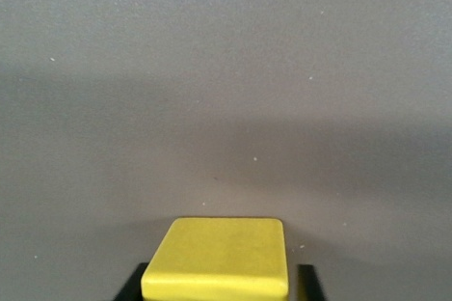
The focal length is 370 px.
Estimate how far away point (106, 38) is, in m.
0.15
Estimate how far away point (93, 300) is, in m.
0.18
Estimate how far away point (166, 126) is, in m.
0.16
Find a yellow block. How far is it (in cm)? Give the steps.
Pixel: (216, 276)
Edge pixels: (144, 298), (286, 298)
Size in the image = 286 - 144 = 142 px
Real size ≈ 4.7 cm
Distance from the camera = focal length * real size / size in the image = 370 * 4.7 / 142 = 12.2 cm
